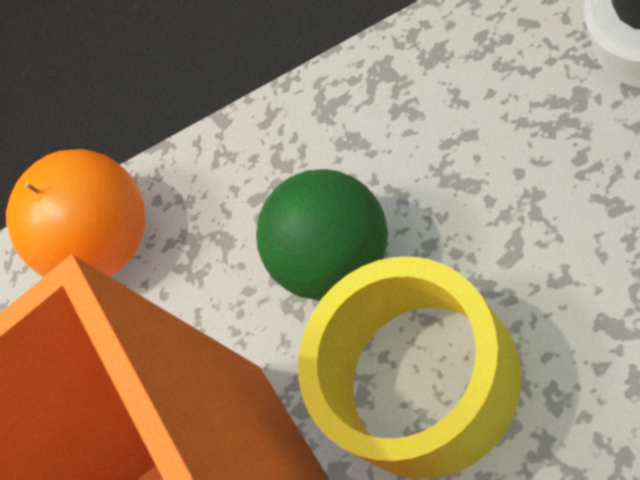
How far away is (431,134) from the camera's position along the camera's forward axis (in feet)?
1.850

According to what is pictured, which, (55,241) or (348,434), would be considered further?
(55,241)

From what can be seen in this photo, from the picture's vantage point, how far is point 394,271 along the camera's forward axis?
488mm

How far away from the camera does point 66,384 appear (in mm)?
454

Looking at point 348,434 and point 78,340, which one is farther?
point 348,434

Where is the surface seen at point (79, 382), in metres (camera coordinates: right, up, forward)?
(-0.106, -0.063, 0.458)

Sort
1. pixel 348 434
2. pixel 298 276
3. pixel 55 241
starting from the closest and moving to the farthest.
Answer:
pixel 348 434 → pixel 298 276 → pixel 55 241

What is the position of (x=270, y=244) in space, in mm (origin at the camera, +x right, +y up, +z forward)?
(-24, -2, 506)

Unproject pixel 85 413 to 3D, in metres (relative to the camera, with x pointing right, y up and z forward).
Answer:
(-0.108, -0.080, 0.479)

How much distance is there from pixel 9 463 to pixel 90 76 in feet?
3.731

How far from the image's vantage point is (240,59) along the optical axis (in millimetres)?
1442

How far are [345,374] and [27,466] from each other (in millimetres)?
157

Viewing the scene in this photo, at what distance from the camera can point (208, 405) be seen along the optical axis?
1.395 ft

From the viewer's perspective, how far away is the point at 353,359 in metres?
0.526

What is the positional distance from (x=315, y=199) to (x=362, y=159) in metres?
0.084

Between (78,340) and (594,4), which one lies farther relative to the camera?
(594,4)

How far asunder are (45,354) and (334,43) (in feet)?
3.330

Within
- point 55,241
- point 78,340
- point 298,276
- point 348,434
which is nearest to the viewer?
point 78,340

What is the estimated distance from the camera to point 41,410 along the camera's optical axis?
45.9 centimetres

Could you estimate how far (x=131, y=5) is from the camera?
1563 mm

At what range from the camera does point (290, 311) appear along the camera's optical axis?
557mm

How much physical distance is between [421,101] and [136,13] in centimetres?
106.5

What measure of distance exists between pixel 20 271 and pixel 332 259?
0.239m
